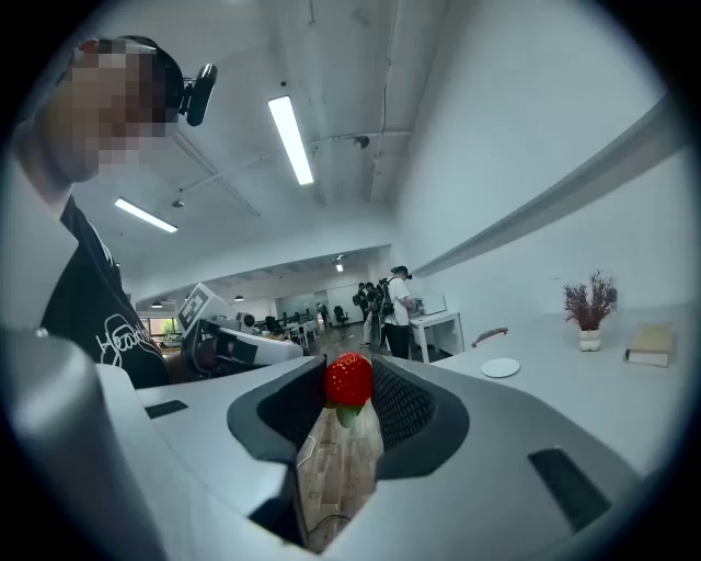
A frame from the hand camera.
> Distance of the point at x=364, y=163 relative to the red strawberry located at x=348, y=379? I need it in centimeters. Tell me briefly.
293cm or so.
